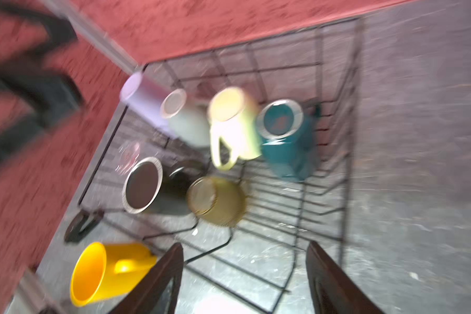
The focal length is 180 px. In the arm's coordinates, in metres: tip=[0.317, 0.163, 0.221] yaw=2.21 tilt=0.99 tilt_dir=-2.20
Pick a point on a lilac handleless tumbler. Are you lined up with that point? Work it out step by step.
Lilac handleless tumbler: pixel (143, 98)
Where the gripper would land if lowered straight down: (300, 250)
Gap right in the image ≈ -0.232 m
Gap up in the image ≈ 0.237 m
Image right, in the arm's axes = (cos(yaw), sin(yaw)) = (cos(2.21), sin(2.21)) = (-0.597, 0.803)
Image up, in the arm's axes = (-sin(yaw), cos(yaw)) = (-0.803, -0.597)
Move = gap right × image right + gap up × image up = -0.232 × (-0.597, 0.803) + 0.237 × (-0.803, -0.597) = (-0.052, -0.328) m
New position = tip + move = (0.317, 0.163) + (-0.052, -0.328) = (0.265, -0.165) m
Distance to move = √((-0.052)² + (-0.328)²) = 0.332 m
Lined up (within 0.02 m)? 0.332 ≥ 0.02, so no
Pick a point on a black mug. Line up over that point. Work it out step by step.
Black mug: pixel (143, 185)
Where the gripper would land if lowered straight down: (300, 250)
Gap right in the image ≈ -0.204 m
Gap up in the image ≈ 0.082 m
Image right, in the arm's axes = (cos(yaw), sin(yaw)) = (cos(2.21), sin(2.21)) = (-0.597, 0.803)
Image up, in the arm's axes = (-sin(yaw), cos(yaw)) = (-0.803, -0.597)
Move = gap right × image right + gap up × image up = -0.204 × (-0.597, 0.803) + 0.082 × (-0.803, -0.597) = (0.056, -0.213) m
New position = tip + move = (0.317, 0.163) + (0.056, -0.213) = (0.373, -0.050) m
Distance to move = √(0.056² + (-0.213)²) = 0.220 m
Lined up to begin with (within 0.02 m)? 0.220 ≥ 0.02, so no
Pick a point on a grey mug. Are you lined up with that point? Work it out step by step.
Grey mug: pixel (183, 119)
Where the gripper would land if lowered straight down: (300, 250)
Gap right in the image ≈ -0.150 m
Gap up in the image ≈ 0.186 m
Image right, in the arm's axes = (cos(yaw), sin(yaw)) = (cos(2.21), sin(2.21)) = (-0.597, 0.803)
Image up, in the arm's axes = (-sin(yaw), cos(yaw)) = (-0.803, -0.597)
Move = gap right × image right + gap up × image up = -0.150 × (-0.597, 0.803) + 0.186 × (-0.803, -0.597) = (-0.060, -0.231) m
New position = tip + move = (0.317, 0.163) + (-0.060, -0.231) = (0.257, -0.068) m
Distance to move = √((-0.060)² + (-0.231)²) = 0.239 m
Lined up (within 0.02 m)? 0.239 ≥ 0.02, so no
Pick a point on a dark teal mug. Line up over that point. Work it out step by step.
Dark teal mug: pixel (285, 136)
Where the gripper would land if lowered straight down: (300, 250)
Gap right in the image ≈ 0.019 m (measured in the arm's xy plane; from this camera angle, the point appears left of the landing spot)
Gap up in the image ≈ 0.102 m
Image right, in the arm's axes = (cos(yaw), sin(yaw)) = (cos(2.21), sin(2.21)) = (-0.597, 0.803)
Image up, in the arm's axes = (-sin(yaw), cos(yaw)) = (-0.803, -0.597)
Move = gap right × image right + gap up × image up = 0.019 × (-0.597, 0.803) + 0.102 × (-0.803, -0.597) = (-0.093, -0.046) m
New position = tip + move = (0.317, 0.163) + (-0.093, -0.046) = (0.224, 0.117) m
Distance to move = √((-0.093)² + (-0.046)²) = 0.104 m
Lined up to begin with (within 0.02 m)? 0.104 ≥ 0.02, so no
